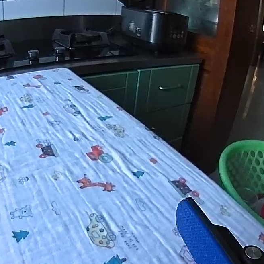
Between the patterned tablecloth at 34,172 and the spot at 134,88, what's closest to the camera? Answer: the patterned tablecloth at 34,172
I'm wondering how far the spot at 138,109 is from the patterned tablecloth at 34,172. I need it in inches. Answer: 31.1 in
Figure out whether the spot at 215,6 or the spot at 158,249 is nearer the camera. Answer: the spot at 158,249
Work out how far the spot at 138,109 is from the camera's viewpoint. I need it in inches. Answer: 42.5 in
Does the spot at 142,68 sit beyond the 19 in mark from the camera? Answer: yes
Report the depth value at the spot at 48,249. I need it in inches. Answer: 8.9 in
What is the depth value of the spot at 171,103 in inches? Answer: 47.1 in
